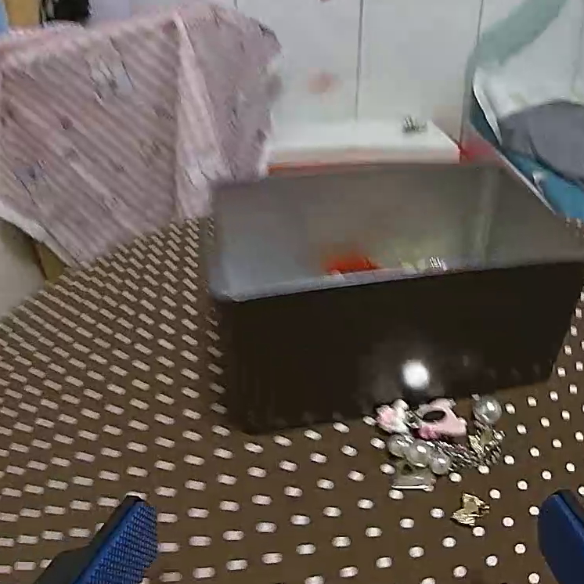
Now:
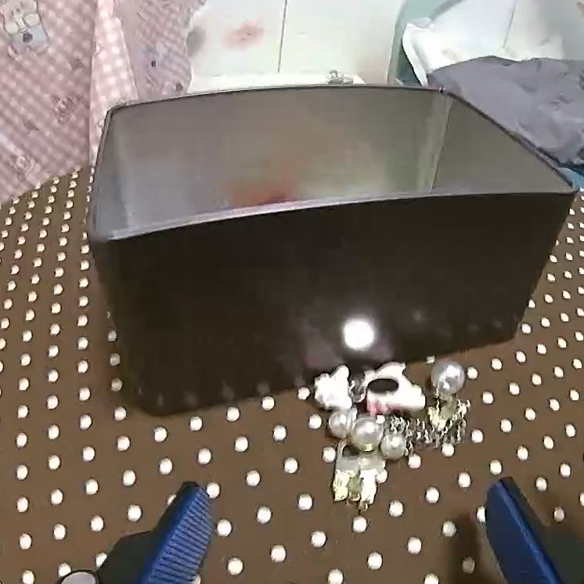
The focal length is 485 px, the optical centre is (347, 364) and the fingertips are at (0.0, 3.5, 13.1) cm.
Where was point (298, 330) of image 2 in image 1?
[367, 371]
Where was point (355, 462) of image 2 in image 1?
[409, 477]
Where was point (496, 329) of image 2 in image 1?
[534, 372]
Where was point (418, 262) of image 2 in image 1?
[461, 318]
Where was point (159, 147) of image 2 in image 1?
[259, 220]
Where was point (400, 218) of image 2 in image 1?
[455, 286]
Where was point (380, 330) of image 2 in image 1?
[434, 373]
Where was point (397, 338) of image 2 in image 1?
[448, 379]
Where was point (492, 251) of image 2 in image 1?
[528, 310]
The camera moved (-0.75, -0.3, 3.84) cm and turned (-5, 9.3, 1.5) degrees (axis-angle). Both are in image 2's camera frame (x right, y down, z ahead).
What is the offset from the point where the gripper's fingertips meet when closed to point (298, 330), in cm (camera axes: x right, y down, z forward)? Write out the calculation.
Match in image 1: (367, 371)
Lens distortion: small
With the camera's turn undone = (367, 371) rotated by (5, -9.3, -1.5) degrees = (288, 329)
Disparity in x = 288 - 298 = -10 px
Pixels from centre = 288 - 347 = -59 px
Depth = (focal length × move right - pixels from centre × move ahead) / disparity = (485 × (-0.75) - (-59) × 3.84) / (-10) = (-363.75 - (-226.56)) / (-10) = -137.19 / (-10) = 13.7 cm
Right of the camera = (x - centre x) × depth / focal length = (298 - 347) × 13.7 / 485 = -1.4 cm
Down from the camera = (y - centre y) × depth / focal length = (330 - 364) × 13.7 / 485 = -1.0 cm
Offset = (right, down, depth) - fingertips = (-1.4, -1.0, 13.7) - (0.0, 3.5, 13.1) = (-1.4, -4.5, 0.6) cm
If I closed now, would that point be between the fingertips? no
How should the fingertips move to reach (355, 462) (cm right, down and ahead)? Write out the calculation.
Match in image 1: (409, 477)
Lens distortion: small
With the camera's turn undone = (409, 477) rotated by (5, -9.3, -1.5) degrees = (332, 432)
Disparity in y = 432 - 462 = -30 px
Pixels from centre = 432 - 364 = 68 px
Depth = (focal length × move down - pixels from centre × move ahead) / disparity = (485 × (-0.3) - 68 × 3.84) / (-30) = (-145.5 - 261.12) / (-30) = -406.62 / (-30) = 13.6 cm
Right of the camera = (x - centre x) × depth / focal length = (355 - 347) × 13.6 / 485 = 0.2 cm
Down from the camera = (y - centre y) × depth / focal length = (462 - 364) × 13.6 / 485 = 2.7 cm
Offset = (right, down, depth) - fingertips = (0.2, 2.7, 13.6) - (0.0, 3.5, 13.1) = (0.2, -0.8, 0.5) cm
If I closed now, would that point be between the fingertips? maybe
